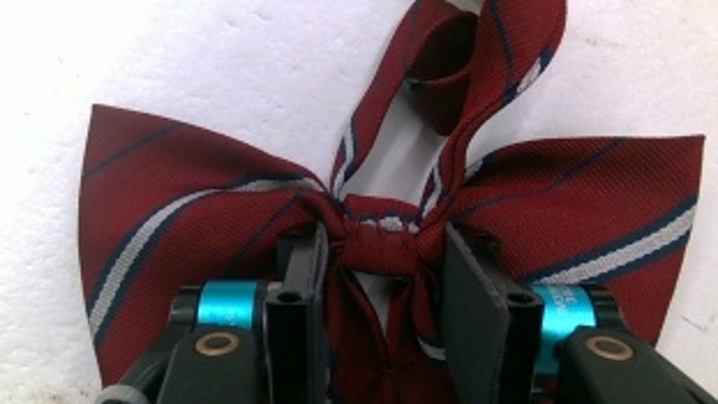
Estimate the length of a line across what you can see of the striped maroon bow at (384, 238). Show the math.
Physical size: about 11.5 cm
Endpoints: (79, 238), (686, 238)
Size in pixels = 686 - 79 = 607 px
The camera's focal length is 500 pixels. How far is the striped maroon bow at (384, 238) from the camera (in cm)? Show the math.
Depth = focal length * physical size / size in pixels = 500 * 11.5 / 607 = 9.5 cm
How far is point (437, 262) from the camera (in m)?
0.10
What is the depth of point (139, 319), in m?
0.09
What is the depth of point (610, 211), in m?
0.09
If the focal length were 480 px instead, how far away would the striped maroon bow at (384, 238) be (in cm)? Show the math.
Depth = focal length * physical size / size in pixels = 480 * 11.5 / 607 = 9.1 cm
